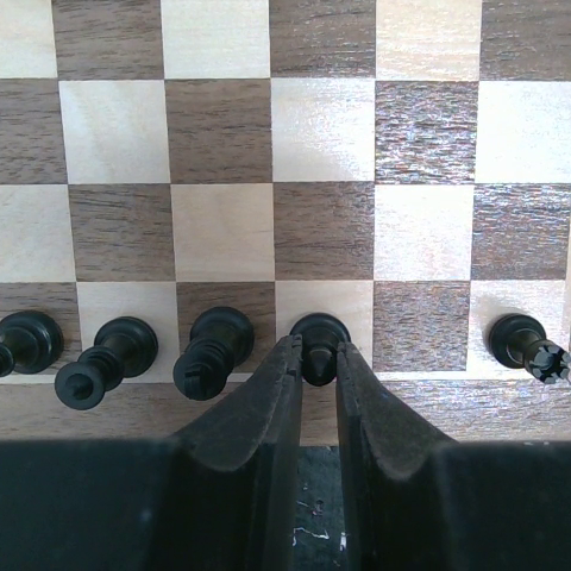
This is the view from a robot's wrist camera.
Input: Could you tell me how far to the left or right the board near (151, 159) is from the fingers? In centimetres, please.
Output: From here, 4.9 centimetres to the left.
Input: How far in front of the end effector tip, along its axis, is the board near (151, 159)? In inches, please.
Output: Close to 1.8 inches.
